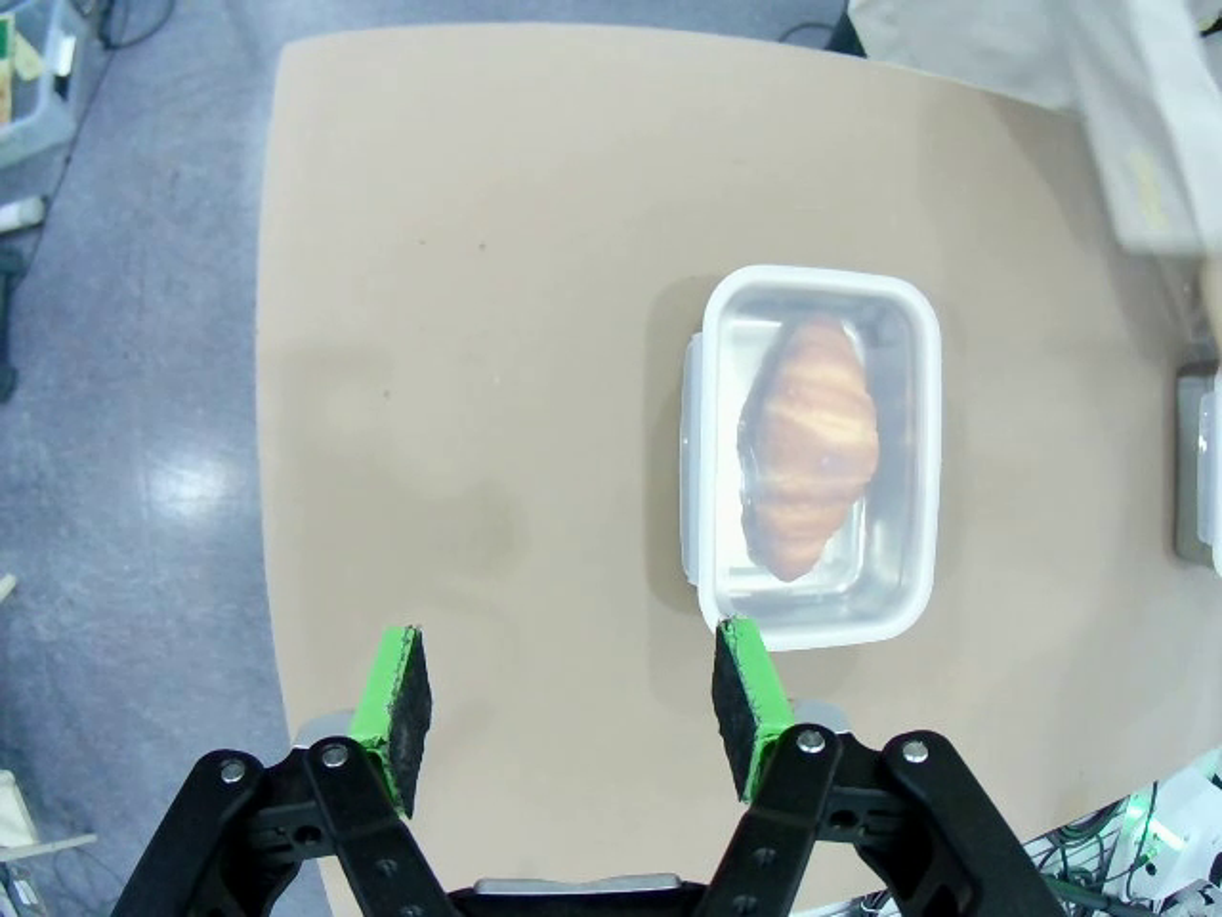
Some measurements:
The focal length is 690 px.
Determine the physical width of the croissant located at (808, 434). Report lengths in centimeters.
about 7.8 cm
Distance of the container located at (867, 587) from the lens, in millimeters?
about 395 mm
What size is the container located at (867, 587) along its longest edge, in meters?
about 0.213 m
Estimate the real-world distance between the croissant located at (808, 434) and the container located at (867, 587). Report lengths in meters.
about 0.102 m
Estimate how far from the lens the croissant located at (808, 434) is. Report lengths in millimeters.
about 382 mm
